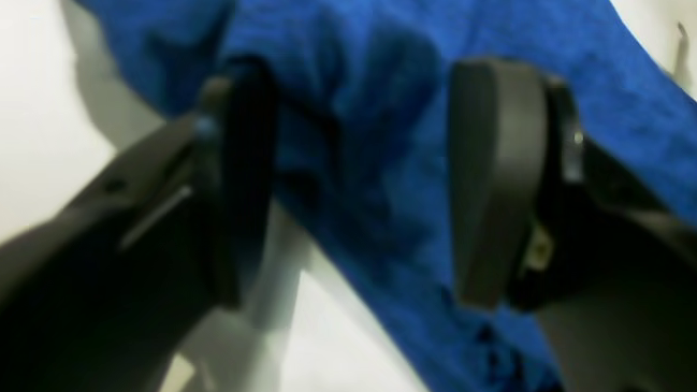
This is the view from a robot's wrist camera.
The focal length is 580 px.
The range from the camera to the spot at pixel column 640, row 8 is 27.4 centimeters.
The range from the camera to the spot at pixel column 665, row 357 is 6.7 centimeters.
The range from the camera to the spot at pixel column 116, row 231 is 7.6 centimeters.
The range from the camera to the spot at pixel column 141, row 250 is 7.9 centimeters.
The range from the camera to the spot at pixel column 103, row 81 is 12.9 centimeters.
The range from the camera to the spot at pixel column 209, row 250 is 9.3 centimeters.
